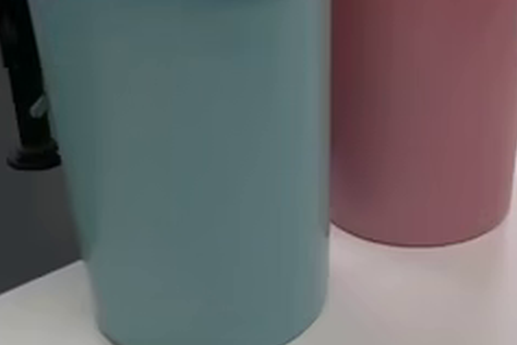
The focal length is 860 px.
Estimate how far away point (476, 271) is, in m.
0.579
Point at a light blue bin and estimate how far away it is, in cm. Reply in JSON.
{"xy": [188, 99], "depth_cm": 40.3}
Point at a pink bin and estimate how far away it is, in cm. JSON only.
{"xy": [433, 12], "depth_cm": 51.1}
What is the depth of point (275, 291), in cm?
48.8
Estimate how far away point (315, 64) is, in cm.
44.5
